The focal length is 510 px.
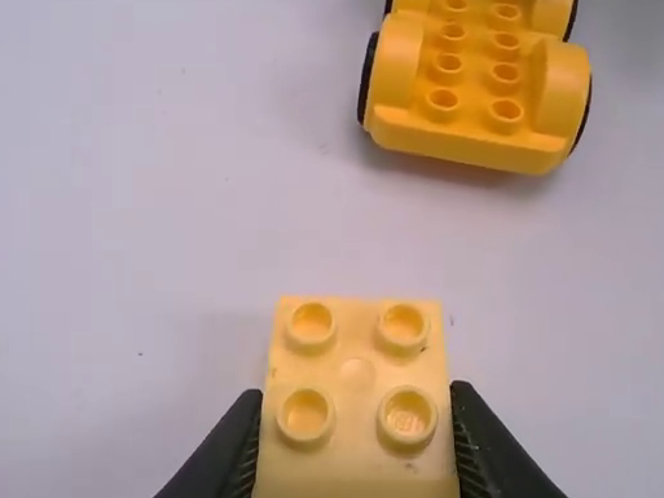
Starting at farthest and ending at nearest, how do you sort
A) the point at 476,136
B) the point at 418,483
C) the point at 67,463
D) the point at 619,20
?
the point at 619,20, the point at 476,136, the point at 67,463, the point at 418,483

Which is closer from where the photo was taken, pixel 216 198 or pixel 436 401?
pixel 436 401

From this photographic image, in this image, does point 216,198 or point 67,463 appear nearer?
point 67,463

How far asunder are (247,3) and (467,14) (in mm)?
84

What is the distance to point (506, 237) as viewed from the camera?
5.24 inches

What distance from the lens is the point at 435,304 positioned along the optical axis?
3.78 inches

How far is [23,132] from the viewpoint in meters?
0.15

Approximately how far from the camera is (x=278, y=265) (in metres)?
0.13

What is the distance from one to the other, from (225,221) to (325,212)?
0.03 metres

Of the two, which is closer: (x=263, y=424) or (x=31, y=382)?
(x=263, y=424)

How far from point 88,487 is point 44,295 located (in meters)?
0.04

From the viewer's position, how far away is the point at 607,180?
146 millimetres

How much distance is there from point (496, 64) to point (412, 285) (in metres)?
0.07

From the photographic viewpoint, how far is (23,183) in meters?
0.14

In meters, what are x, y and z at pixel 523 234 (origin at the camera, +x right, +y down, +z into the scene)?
(0.052, -0.004, 0.134)

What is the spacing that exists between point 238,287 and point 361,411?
1.96 inches

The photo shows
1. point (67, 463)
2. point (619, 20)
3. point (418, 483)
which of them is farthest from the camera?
point (619, 20)

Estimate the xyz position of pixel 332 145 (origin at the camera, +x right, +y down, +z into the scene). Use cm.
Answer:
(0.0, -3.1, 14.9)

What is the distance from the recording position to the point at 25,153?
0.467ft

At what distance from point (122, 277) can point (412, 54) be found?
0.296 ft

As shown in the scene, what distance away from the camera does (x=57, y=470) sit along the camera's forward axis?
9.9 centimetres

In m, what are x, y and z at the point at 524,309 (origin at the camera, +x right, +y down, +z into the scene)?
(0.047, 0.015, 0.121)

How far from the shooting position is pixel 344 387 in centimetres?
8.7
